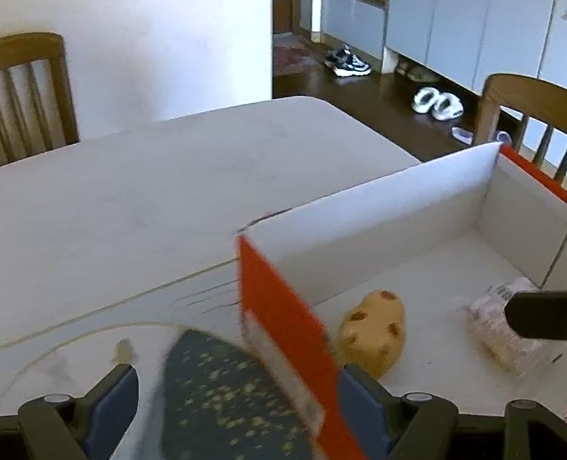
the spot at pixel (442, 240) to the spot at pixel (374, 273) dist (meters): 0.087
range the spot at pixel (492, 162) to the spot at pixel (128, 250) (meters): 0.353
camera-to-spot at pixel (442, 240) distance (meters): 0.452
